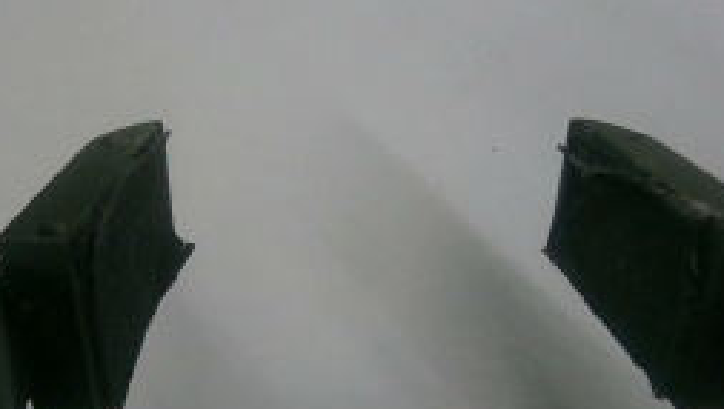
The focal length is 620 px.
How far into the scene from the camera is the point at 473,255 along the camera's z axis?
0.139 meters

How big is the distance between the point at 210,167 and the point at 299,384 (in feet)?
0.206

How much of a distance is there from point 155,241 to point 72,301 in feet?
0.081

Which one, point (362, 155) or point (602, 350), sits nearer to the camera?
point (602, 350)

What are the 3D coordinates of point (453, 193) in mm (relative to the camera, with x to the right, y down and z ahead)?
(21, -3, 147)

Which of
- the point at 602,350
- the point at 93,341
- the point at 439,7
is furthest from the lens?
the point at 439,7

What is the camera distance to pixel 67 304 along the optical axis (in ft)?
0.219

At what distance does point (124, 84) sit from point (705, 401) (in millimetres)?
166

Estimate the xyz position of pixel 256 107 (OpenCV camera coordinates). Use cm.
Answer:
(-2.9, -2.7, 16.9)

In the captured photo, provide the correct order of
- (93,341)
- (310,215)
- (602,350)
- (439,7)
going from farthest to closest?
(439,7) → (310,215) → (602,350) → (93,341)

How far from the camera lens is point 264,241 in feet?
0.496

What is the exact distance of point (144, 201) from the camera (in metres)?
0.086

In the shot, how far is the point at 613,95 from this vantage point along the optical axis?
0.150m

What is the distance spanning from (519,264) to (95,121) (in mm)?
126

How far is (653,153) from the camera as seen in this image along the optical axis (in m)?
0.087

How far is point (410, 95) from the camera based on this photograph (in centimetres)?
16.1

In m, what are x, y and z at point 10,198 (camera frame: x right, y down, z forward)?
(-0.102, -0.002, 0.173)

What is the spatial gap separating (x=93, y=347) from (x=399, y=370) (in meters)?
0.074

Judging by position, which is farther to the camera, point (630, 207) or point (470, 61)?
point (470, 61)

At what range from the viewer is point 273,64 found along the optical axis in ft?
0.574

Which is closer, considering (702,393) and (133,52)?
(702,393)

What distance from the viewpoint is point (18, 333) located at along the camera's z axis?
2.67 inches

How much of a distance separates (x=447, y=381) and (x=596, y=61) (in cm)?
8.5
